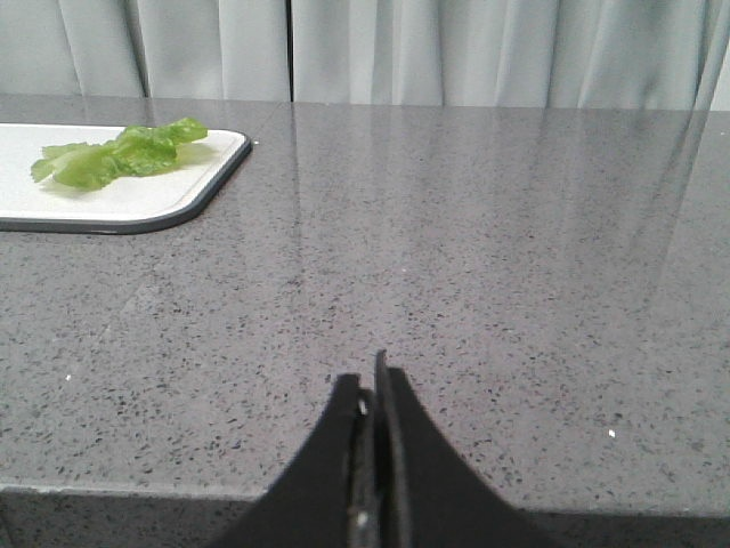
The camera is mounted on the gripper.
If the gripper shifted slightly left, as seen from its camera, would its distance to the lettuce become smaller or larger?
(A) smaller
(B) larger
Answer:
(A)
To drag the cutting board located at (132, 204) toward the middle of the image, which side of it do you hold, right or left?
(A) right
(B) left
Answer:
(A)
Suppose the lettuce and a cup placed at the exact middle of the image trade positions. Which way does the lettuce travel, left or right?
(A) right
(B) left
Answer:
(A)
